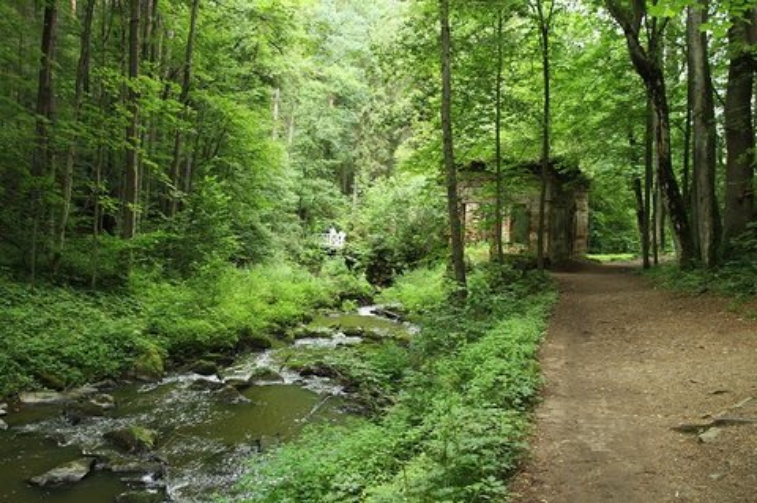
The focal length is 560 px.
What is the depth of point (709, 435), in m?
5.34
